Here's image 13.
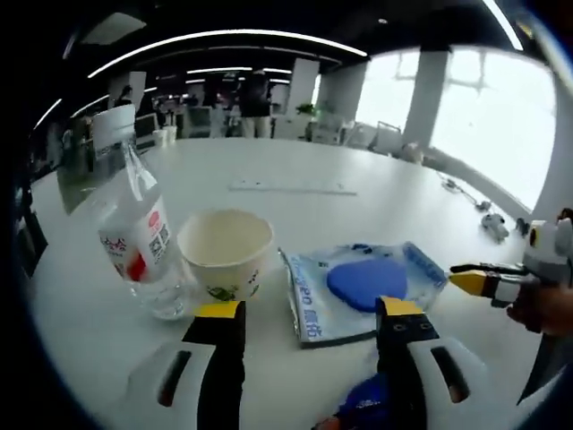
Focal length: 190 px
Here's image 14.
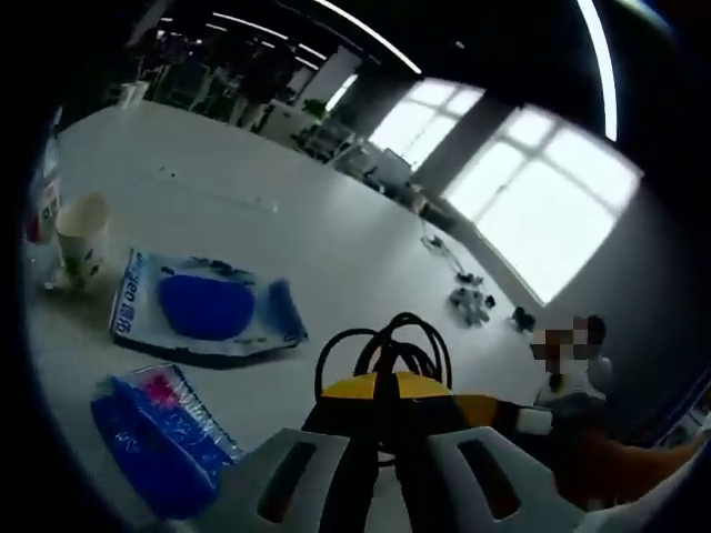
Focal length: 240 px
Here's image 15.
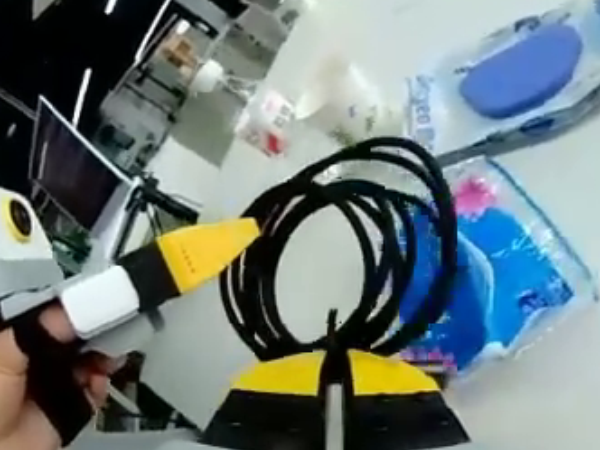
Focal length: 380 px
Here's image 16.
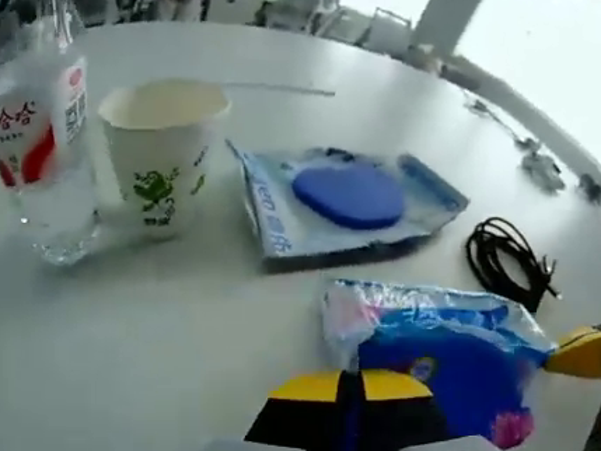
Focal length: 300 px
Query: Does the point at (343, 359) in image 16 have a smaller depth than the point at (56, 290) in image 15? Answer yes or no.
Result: Yes.
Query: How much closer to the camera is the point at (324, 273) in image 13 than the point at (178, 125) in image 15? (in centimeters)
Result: 500.0 centimetres.
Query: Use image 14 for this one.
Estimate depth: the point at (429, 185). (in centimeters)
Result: Roughly 278.1 centimetres.
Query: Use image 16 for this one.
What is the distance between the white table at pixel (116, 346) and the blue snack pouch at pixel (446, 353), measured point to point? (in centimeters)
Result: Roughly 16.4 centimetres.
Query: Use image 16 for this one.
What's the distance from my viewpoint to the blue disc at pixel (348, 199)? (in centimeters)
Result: Roughly 23.8 centimetres.
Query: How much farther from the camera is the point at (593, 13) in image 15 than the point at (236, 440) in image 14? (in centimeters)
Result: 5.5 centimetres.
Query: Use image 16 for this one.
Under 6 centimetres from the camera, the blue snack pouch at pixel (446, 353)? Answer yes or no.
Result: No.
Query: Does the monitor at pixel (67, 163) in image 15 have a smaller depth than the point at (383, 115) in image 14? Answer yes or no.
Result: Yes.
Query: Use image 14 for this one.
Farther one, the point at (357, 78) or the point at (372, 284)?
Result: The point at (357, 78).
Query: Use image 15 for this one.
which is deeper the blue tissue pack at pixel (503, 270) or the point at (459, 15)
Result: The point at (459, 15).
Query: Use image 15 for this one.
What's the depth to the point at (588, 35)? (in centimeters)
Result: Roughly 18.9 centimetres.
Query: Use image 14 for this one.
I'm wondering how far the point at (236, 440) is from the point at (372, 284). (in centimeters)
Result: Roughly 36.6 centimetres.
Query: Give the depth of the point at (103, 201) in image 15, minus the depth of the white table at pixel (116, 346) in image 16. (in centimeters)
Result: 57.7 centimetres.
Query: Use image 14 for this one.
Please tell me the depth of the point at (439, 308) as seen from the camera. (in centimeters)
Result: Roughly 58.6 centimetres.
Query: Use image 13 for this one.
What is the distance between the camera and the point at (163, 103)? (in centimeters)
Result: Roughly 207.1 centimetres.
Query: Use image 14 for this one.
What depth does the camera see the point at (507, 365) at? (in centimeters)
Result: Roughly 60.8 centimetres.
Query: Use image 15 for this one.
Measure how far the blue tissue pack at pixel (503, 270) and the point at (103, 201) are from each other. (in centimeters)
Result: Roughly 72.3 centimetres.
